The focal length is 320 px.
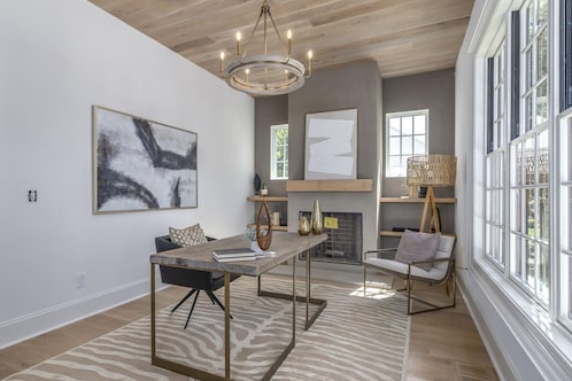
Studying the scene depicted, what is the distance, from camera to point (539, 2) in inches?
75.8

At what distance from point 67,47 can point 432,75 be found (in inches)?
174

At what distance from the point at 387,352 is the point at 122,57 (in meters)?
3.50

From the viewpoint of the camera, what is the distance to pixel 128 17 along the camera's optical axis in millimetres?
3098

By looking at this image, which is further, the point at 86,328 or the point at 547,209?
the point at 86,328

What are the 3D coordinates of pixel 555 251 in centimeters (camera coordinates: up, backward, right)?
(-26, -144, 112)

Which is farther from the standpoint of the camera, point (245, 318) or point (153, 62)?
point (153, 62)

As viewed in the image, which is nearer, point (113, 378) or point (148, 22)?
point (113, 378)

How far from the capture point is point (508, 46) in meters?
2.32

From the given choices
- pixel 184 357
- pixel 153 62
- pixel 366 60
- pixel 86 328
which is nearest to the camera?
pixel 184 357

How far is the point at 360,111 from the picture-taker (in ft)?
14.5

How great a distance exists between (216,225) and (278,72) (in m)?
2.33

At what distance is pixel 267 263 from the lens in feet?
5.99

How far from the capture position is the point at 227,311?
1736 mm

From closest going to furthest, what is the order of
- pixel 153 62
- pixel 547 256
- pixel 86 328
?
pixel 547 256, pixel 86 328, pixel 153 62

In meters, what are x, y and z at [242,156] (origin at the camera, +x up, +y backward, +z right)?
(0.55, -5.29, -0.73)

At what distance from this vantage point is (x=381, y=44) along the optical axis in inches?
152

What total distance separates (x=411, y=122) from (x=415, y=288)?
2372 mm

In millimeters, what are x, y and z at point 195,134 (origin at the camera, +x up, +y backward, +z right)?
(720, -4176, -1194)

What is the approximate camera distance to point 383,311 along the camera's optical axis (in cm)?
309

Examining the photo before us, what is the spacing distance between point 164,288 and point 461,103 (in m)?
3.89

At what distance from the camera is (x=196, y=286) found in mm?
2508

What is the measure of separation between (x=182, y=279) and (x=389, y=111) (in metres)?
3.83
